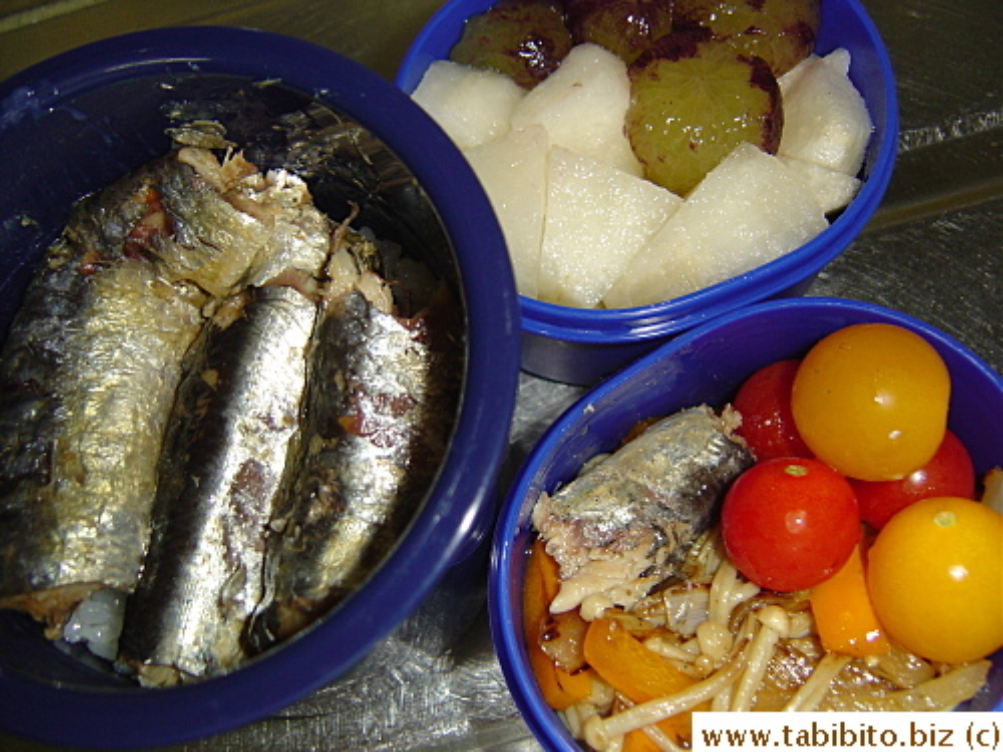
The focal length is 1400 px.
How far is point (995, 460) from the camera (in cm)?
24.2
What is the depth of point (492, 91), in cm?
26.2
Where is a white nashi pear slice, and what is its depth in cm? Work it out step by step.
Location: (723, 229)
Edge pixels: (606, 303), (801, 181)
Size in the image = sqrt((801 - 606)^2 + (303 - 181)^2) = 230 px
Real size ≈ 4.0 cm
Distance from the camera = focal length * real size / size in the image = 1400 * 4.0 / 230 = 24.3 cm
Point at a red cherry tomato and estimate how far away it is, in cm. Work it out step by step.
Location: (789, 522)
Edge pixels: (725, 542), (855, 504)
Size in the image = sqrt((855 - 725)^2 + (542 - 504)^2) = 135 px
Real size ≈ 2.2 cm
Distance from the camera = focal length * real size / size in the image = 1400 * 2.2 / 135 = 22.8 cm
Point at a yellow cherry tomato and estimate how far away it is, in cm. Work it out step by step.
Location: (871, 402)
Edge pixels: (801, 363), (941, 440)
Size in the image = sqrt((941 - 801)^2 + (440 - 363)^2) = 160 px
Real size ≈ 2.6 cm
Distance from the camera = focal length * real size / size in the image = 1400 * 2.6 / 160 = 22.8 cm
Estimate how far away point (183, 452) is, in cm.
22.3
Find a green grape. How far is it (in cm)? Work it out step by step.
Location: (699, 107)
Edge pixels: (634, 149), (765, 63)
Size in the image = sqrt((765 - 634)^2 + (149 - 63)^2) = 157 px
Real size ≈ 2.8 cm
Distance from the camera = focal length * real size / size in the image = 1400 * 2.8 / 157 = 25.0 cm
